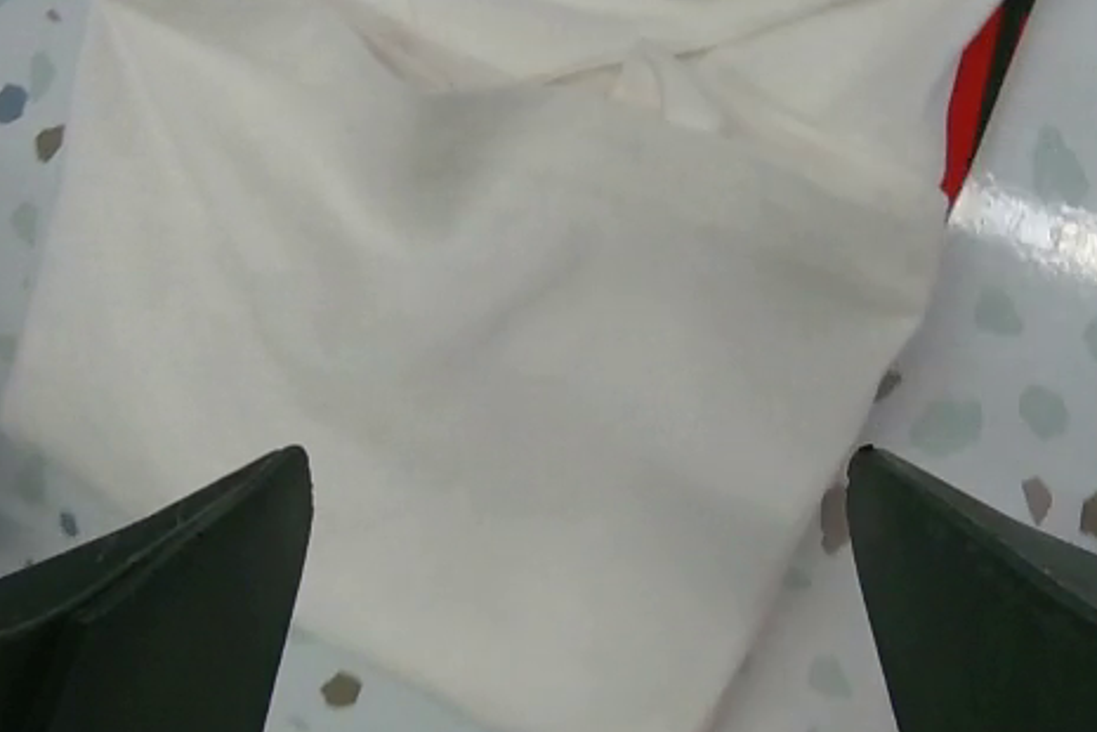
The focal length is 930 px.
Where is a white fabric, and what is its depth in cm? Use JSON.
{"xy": [574, 341], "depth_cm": 28.3}
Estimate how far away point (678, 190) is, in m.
0.271
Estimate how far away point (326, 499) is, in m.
0.284
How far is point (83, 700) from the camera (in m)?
0.082
